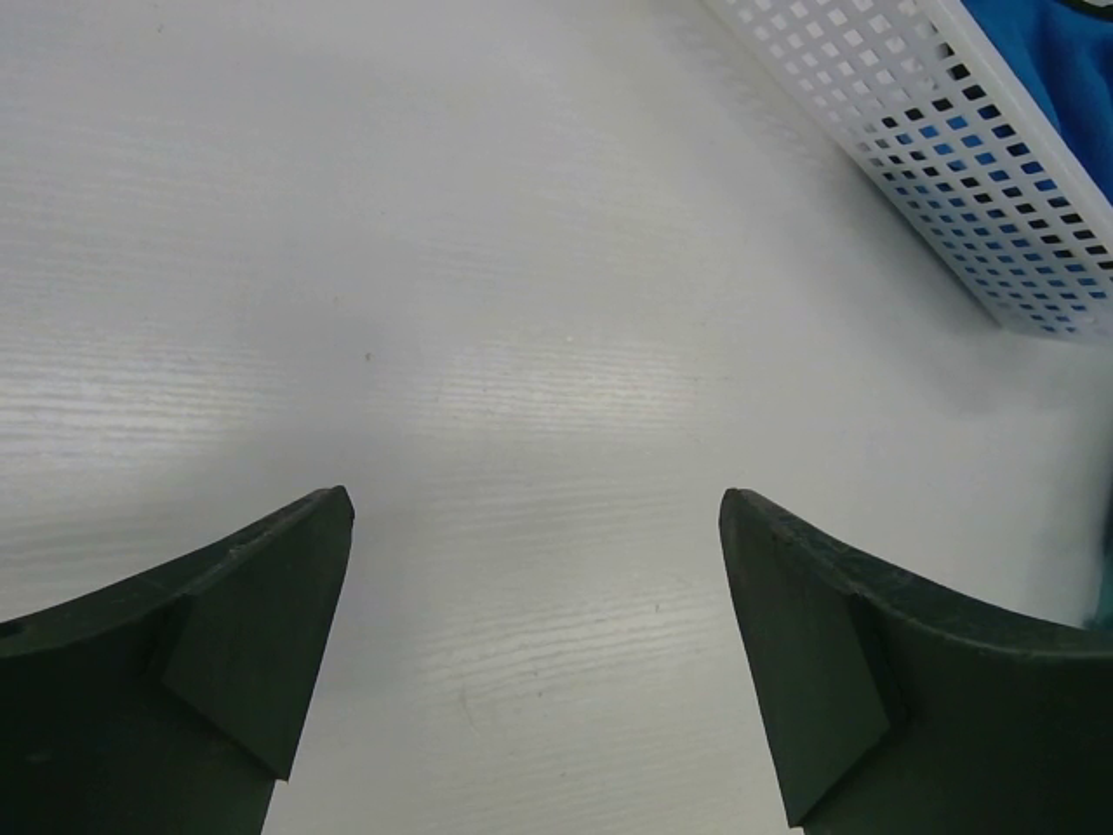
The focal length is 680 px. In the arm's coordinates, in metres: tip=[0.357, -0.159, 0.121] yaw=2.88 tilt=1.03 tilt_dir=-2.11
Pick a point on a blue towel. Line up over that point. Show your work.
Blue towel: at (1056, 42)
Spot straight below the gripper: (420, 495)
Offset right in the image ≈ 0.351 m
Offset up in the image ≈ 0.251 m
Image right, in the arm's axes = (cos(yaw), sin(yaw)) = (cos(2.88), sin(2.88)) = (-0.966, 0.259)
Image up, in the arm's axes = (-sin(yaw), cos(yaw)) = (-0.259, -0.966)
Move = offset right × image right + offset up × image up = 0.351 × (-0.966, 0.259) + 0.251 × (-0.259, -0.966) = (-0.404, -0.152) m
New position = tip + move = (0.357, -0.159) + (-0.404, -0.152) = (-0.047, -0.311) m
Length of the move = √((-0.404)² + (-0.152)²) = 0.432 m
Lined up before the move (within 0.02 m)? 0.432 ≥ 0.02, so no
